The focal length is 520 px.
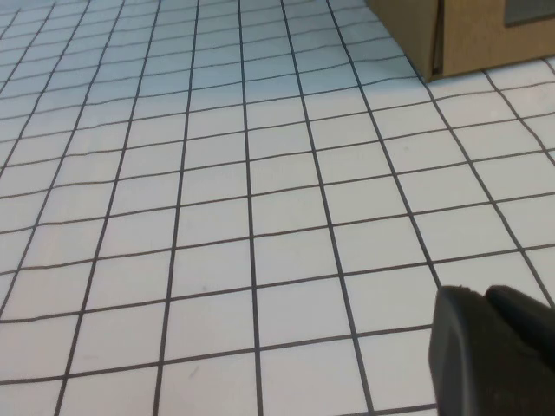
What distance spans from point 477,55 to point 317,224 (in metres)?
0.198

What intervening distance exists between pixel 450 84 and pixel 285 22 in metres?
0.204

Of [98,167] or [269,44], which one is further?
[269,44]

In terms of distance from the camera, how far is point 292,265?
0.295 metres

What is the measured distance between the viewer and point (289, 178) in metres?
0.352

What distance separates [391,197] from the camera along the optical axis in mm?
325

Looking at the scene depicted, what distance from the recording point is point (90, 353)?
0.883 feet

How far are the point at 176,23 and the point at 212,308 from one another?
15.80 inches

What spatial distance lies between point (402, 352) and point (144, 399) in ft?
0.401

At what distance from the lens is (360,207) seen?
322 millimetres

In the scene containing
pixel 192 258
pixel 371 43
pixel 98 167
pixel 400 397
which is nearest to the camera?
pixel 400 397

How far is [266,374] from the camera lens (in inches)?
9.71

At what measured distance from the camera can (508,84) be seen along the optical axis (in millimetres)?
399

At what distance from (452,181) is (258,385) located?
6.94 inches

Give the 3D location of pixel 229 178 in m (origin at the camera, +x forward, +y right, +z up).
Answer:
(0.361, -0.030, 0.025)

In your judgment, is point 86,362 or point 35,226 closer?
point 86,362

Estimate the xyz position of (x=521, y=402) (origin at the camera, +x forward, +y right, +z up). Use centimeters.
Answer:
(7.4, 3.5, -2.6)

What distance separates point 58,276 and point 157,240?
0.060 m

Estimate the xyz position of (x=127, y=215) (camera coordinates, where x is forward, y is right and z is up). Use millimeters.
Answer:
(347, -96, 0)

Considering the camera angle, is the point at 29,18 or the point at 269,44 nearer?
the point at 269,44

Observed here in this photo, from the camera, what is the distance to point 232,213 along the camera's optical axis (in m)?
0.334

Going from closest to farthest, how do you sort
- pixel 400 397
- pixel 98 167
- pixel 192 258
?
pixel 400 397, pixel 192 258, pixel 98 167

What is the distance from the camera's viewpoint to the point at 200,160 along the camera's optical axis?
381 mm
